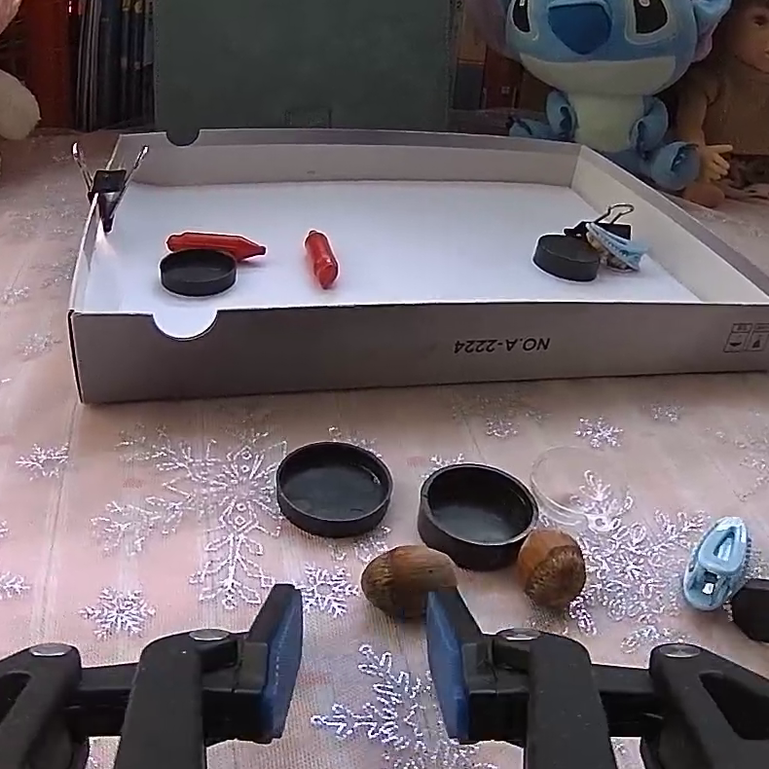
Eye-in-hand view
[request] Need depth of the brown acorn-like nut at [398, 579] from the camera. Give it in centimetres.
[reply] Roughly 17.7 cm
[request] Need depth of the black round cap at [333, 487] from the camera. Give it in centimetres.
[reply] Roughly 21.4 cm
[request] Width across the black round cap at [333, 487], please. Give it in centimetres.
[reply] Roughly 3.4 cm
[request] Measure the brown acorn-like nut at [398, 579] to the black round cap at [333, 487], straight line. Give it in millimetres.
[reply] Roughly 46 mm
